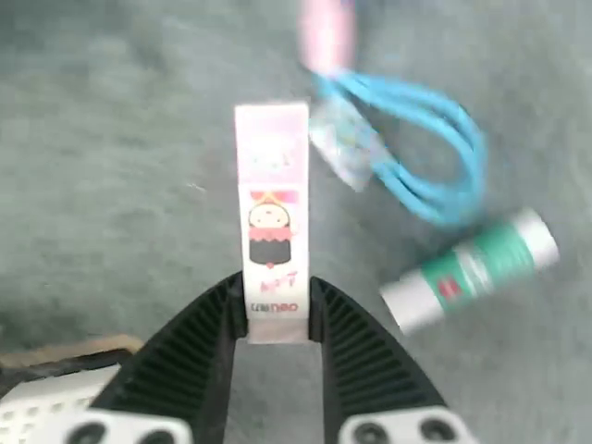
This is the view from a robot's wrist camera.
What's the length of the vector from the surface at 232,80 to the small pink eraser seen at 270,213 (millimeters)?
Around 87 mm.
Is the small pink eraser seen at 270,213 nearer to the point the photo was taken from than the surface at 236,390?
Yep.
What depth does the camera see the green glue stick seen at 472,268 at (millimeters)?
Around 195 mm.
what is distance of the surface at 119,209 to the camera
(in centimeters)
Around 18.4 cm.
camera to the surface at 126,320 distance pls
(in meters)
Around 0.199 m.
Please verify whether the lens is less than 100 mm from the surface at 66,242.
Nope.
